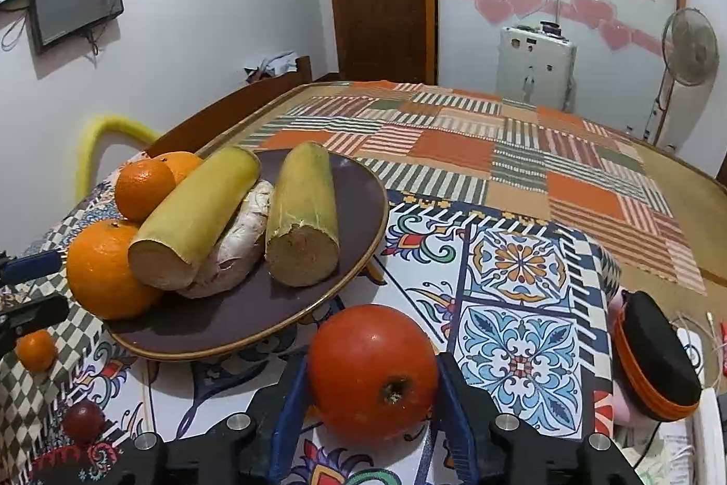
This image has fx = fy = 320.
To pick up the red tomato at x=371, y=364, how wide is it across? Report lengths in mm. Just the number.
43

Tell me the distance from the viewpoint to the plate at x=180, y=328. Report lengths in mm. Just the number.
139

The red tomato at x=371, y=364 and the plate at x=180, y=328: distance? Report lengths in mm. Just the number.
104

